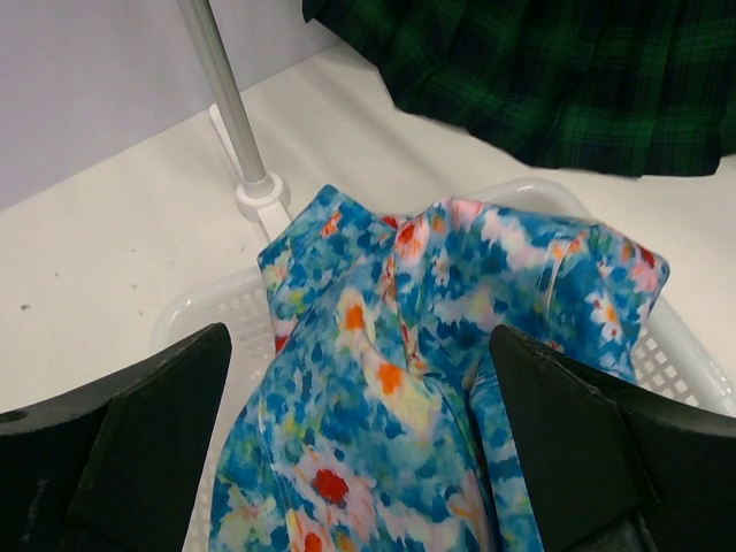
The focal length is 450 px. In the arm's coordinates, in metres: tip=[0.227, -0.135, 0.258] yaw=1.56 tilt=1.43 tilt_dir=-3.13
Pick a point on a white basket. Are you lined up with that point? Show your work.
White basket: at (673, 365)
Going straight down, the gripper lands at: (386, 407)
Gap right in the image: about 0.176 m
Gap up in the image: about 0.044 m
Image right, in the arm's axes = (cos(yaw), sin(yaw)) = (cos(1.56), sin(1.56)) = (0.011, 1.000)
Image up, in the arm's axes = (-sin(yaw), cos(yaw)) = (-1.000, 0.011)
Move = gap right * image right + gap up * image up = 0.176 * (0.011, 1.000) + 0.044 * (-1.000, 0.011) = (-0.042, 0.176) m
New position = tip + move = (0.227, -0.135) + (-0.042, 0.176) = (0.185, 0.041) m
Distance to move = sqrt((-0.042)^2 + 0.176^2) = 0.181 m
Lined up (within 0.02 m)? 0.181 >= 0.02, so no
